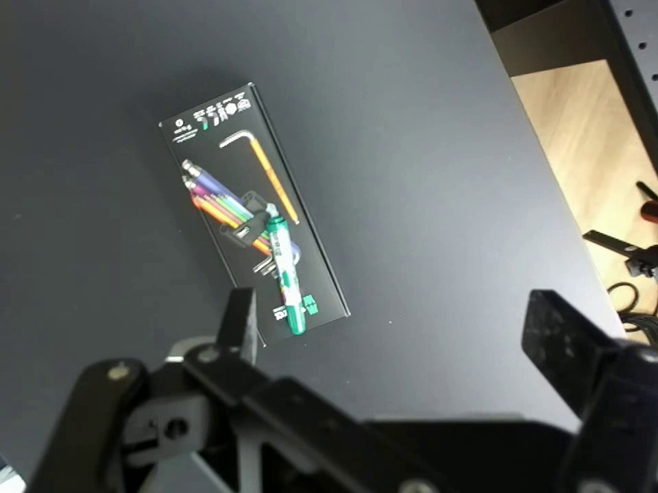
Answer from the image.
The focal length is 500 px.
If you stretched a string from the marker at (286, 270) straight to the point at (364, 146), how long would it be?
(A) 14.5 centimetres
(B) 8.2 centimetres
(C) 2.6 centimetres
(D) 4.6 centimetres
(A) 14.5 centimetres

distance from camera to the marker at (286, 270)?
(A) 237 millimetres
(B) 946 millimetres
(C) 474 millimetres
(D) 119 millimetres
(C) 474 millimetres

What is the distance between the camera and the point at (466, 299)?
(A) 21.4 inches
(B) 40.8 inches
(A) 21.4 inches

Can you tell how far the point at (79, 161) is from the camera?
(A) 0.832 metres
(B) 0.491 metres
(B) 0.491 metres

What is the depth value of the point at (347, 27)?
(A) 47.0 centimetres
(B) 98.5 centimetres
(A) 47.0 centimetres

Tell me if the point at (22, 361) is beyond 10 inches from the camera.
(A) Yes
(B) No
(A) Yes

